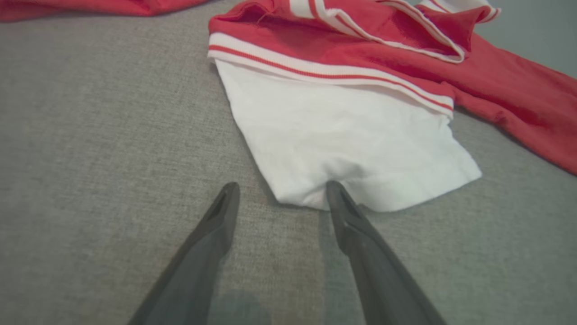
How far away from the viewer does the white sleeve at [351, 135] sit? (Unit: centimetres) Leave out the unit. 12
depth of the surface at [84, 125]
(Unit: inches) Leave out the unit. 4
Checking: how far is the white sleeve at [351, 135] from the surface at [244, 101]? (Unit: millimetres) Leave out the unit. 61
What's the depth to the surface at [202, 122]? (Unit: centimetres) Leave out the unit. 11
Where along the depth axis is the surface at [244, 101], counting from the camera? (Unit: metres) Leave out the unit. 0.12
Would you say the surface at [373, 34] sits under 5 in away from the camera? no
